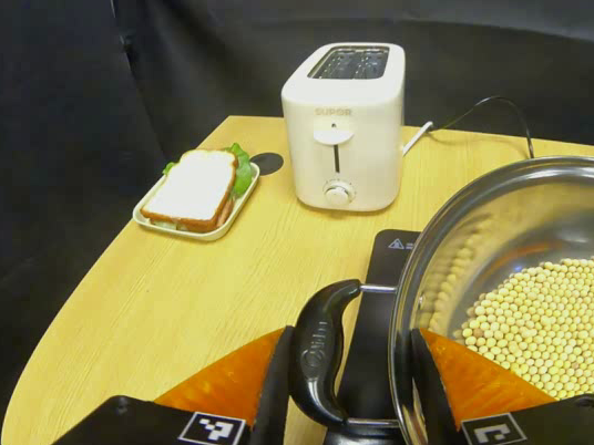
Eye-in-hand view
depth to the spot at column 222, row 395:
9.8 centimeters
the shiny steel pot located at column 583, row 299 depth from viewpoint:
17.8 centimeters
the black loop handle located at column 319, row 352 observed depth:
12.9 centimeters
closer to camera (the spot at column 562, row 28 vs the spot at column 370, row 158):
The spot at column 370, row 158
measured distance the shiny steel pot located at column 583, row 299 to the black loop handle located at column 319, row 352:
18.8 centimeters
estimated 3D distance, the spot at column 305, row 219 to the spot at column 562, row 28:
55.4 centimeters
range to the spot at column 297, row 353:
13.0 centimeters
